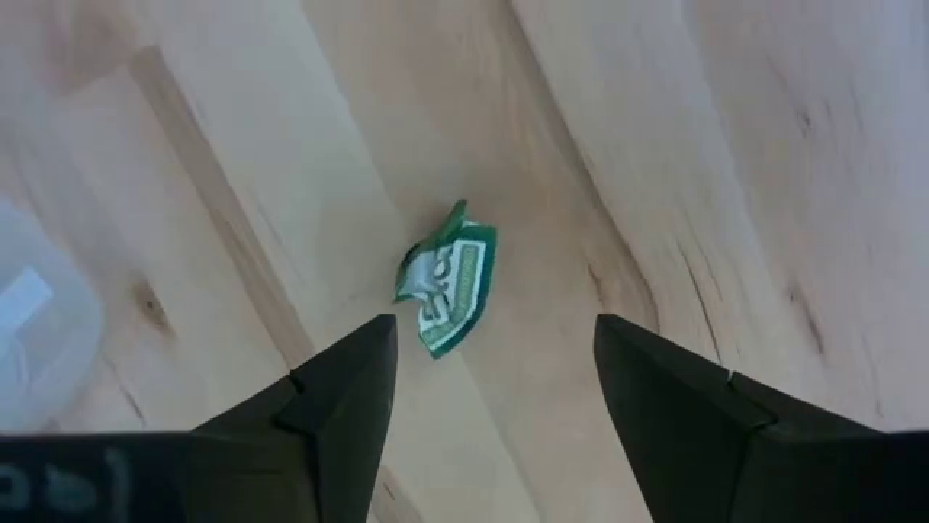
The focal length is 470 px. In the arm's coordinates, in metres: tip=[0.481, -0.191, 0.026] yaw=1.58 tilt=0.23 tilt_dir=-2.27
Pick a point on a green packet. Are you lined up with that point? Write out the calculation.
Green packet: pixel (446, 268)
Where the gripper would land: (515, 303)
Gap right in the picture ≈ -0.018 m
Gap up in the picture ≈ 0.013 m
Picture right, in the arm's axes = (cos(yaw), sin(yaw)) = (cos(1.58), sin(1.58)) = (-0.009, 1.000)
Picture up, in the arm's axes = (-sin(yaw), cos(yaw)) = (-1.000, -0.009)
Move = gap right · picture right + gap up · picture up = -0.018 · (-0.009, 1.000) + 0.013 · (-1.000, -0.009) = (-0.013, -0.018) m
Goal = tip + move = (0.481, -0.191) + (-0.013, -0.018) = (0.468, -0.209) m
Length of the move = √((-0.013)² + (-0.018)²) = 0.022 m
Lined up (within 0.02 m)? 0.022 ≥ 0.02, so no
